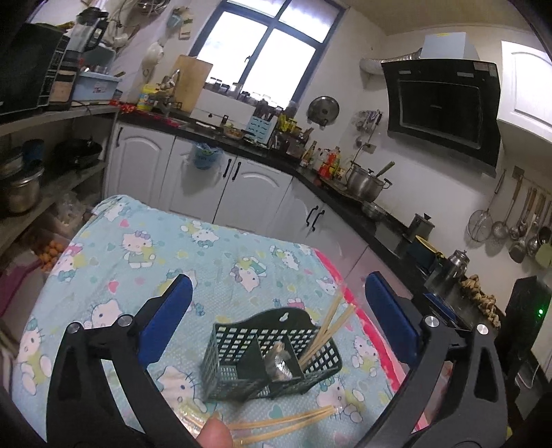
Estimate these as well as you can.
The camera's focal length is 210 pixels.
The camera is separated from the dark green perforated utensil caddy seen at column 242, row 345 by 262 mm.
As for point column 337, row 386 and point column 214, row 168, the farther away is point column 214, row 168.
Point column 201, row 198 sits 1356 mm from the camera.
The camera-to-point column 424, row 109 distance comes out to 951 mm.
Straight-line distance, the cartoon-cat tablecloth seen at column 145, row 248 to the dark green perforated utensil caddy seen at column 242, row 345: 328 mm.
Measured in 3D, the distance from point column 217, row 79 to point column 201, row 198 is 1101 mm.
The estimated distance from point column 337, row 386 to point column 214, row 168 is 1276 mm.
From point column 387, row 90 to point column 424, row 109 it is 350 mm.
